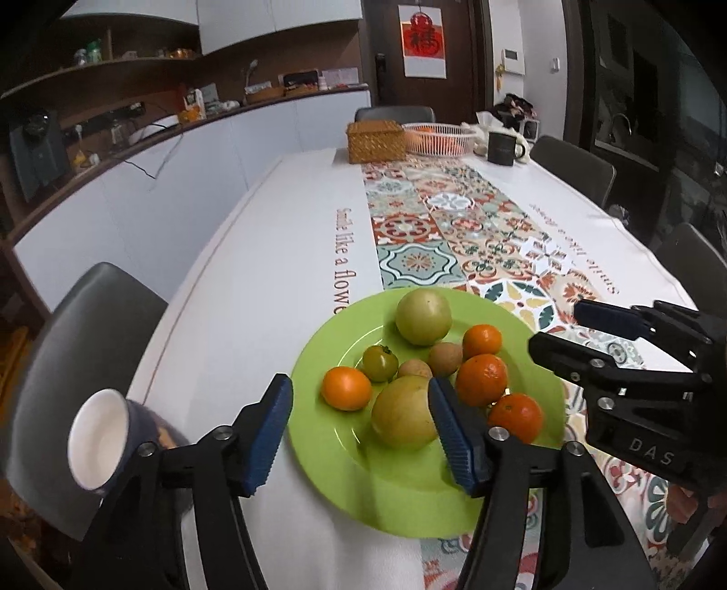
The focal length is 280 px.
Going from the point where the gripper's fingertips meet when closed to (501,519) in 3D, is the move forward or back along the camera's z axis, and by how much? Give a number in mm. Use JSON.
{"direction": "back", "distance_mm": 86}

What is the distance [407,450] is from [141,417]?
0.181 metres

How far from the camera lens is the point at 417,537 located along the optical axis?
12.1 centimetres

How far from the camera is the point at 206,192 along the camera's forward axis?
1163 millimetres

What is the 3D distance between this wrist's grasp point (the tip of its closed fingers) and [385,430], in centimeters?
5.1

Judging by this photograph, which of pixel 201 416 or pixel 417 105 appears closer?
pixel 201 416

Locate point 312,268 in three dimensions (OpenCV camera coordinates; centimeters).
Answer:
(-6.2, -5.2, 35.3)

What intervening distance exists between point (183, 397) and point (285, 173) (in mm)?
681

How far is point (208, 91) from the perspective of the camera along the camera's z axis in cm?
136.9

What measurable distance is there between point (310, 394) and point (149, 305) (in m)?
0.312

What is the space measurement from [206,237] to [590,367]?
4.722 feet

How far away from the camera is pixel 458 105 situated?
1.721 meters

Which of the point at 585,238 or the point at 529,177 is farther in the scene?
the point at 529,177

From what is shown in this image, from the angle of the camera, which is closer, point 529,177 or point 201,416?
point 201,416

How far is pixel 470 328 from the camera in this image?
223 millimetres

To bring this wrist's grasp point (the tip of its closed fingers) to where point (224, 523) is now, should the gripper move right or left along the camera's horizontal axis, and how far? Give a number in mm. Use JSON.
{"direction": "left", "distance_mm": 31}

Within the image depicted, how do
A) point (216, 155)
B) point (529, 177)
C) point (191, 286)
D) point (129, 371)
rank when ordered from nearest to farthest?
point (129, 371)
point (191, 286)
point (529, 177)
point (216, 155)

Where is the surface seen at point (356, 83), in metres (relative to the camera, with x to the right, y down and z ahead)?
(-0.025, -1.545, 1.454)

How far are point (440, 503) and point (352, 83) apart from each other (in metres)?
2.121

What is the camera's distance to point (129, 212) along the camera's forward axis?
0.665 meters

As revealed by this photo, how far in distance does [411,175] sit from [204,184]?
3.580 ft

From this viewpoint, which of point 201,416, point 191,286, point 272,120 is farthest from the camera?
point 272,120

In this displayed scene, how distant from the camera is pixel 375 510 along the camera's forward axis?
0.454ft

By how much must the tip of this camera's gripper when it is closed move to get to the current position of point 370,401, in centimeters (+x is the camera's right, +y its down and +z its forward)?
(0.8, 3.7, 7.8)

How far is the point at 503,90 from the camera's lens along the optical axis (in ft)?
4.734

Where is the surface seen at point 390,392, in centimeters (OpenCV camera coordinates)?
(1.9, 5.2, 16.8)

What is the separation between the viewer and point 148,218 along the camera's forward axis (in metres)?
0.769
